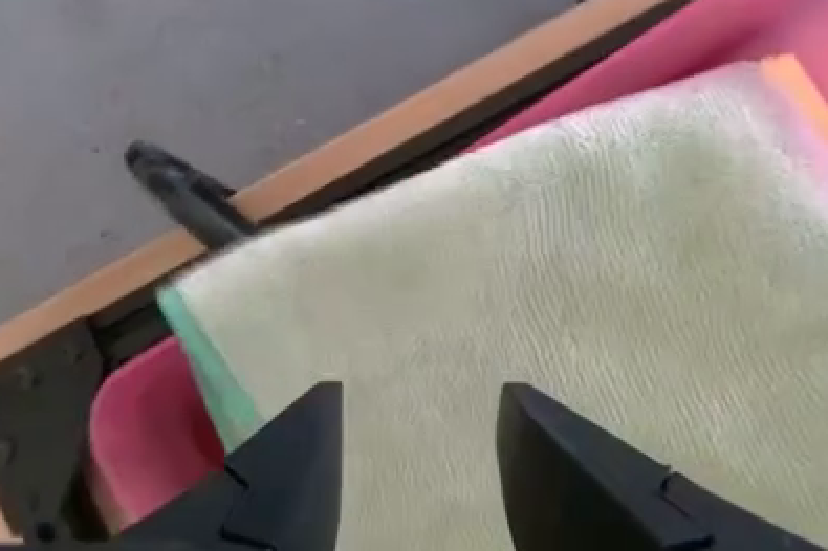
the towel near 648,260 left-right relation to gripper:
right
approach-axis distance from the fingertips to the towel near 648,260 (cm):
9
